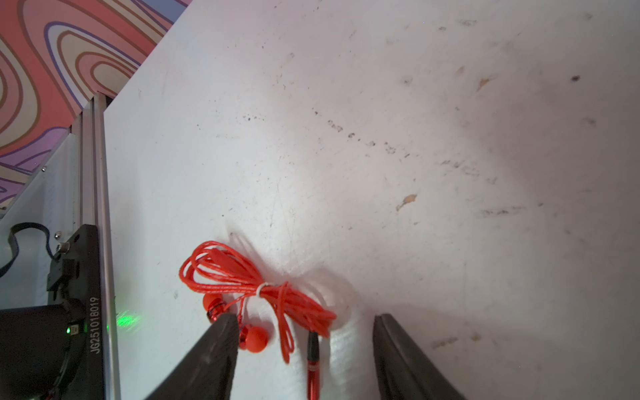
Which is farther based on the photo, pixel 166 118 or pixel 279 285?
pixel 166 118

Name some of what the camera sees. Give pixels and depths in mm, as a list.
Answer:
- red earphones (256, 294): 125 mm
- tabletop (346, 138): 133 mm

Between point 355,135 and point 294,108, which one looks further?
point 294,108

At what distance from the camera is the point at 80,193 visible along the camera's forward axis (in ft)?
0.89

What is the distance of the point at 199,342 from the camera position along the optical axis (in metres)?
0.08

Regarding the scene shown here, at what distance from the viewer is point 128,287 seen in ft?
0.63

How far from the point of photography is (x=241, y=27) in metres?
0.21

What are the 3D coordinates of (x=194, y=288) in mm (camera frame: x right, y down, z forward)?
(-70, 50, 137)

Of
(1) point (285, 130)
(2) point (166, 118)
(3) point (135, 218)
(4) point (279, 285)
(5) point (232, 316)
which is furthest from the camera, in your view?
(2) point (166, 118)

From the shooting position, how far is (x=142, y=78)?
285 mm

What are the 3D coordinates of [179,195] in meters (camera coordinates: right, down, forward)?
(-0.110, -0.004, 0.192)

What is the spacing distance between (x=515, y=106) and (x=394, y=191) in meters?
0.06

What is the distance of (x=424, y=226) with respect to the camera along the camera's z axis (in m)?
0.10

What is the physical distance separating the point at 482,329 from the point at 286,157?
12.7cm

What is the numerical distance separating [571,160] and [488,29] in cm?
7.1

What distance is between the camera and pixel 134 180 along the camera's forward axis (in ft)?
0.76

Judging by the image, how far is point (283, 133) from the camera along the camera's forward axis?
0.16m

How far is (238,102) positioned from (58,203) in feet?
0.96
